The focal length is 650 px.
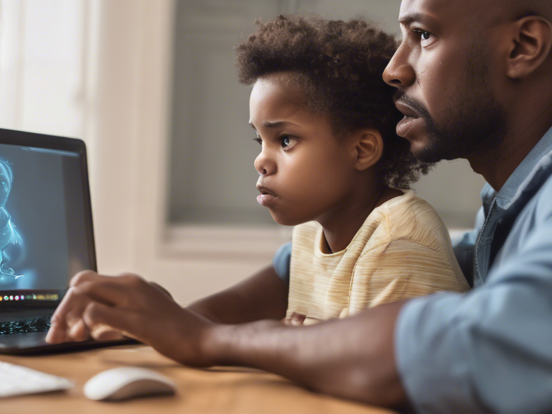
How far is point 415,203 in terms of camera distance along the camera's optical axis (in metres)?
1.11

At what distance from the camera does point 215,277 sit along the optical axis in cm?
251

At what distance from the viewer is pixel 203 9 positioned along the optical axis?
2710 millimetres

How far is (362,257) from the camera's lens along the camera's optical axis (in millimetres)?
1060

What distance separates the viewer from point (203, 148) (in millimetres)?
2778

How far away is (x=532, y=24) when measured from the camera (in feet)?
3.02

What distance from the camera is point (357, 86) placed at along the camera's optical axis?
4.18 ft

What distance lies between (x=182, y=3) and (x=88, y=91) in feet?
1.81

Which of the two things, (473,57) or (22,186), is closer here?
(473,57)

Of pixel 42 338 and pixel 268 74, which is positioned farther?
pixel 268 74

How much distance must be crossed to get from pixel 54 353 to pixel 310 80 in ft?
2.26

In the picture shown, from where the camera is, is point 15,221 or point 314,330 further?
point 15,221

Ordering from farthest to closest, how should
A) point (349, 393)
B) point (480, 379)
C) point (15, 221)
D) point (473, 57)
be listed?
point (15, 221), point (473, 57), point (349, 393), point (480, 379)

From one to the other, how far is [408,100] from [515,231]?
0.31 metres

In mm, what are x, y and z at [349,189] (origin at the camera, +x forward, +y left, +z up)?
(1270, -144, 35)

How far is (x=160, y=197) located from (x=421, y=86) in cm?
171

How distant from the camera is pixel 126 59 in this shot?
2518 mm

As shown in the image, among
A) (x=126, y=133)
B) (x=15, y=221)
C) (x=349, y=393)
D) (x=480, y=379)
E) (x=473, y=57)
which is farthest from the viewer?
(x=126, y=133)

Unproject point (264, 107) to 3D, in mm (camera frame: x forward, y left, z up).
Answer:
(1272, 24, 197)

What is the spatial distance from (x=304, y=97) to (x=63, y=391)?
0.76 meters

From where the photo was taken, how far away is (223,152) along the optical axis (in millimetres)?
2772

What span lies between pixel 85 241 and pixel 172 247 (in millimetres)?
1258

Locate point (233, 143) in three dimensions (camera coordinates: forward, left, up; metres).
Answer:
(2.76, 0.18, 0.27)
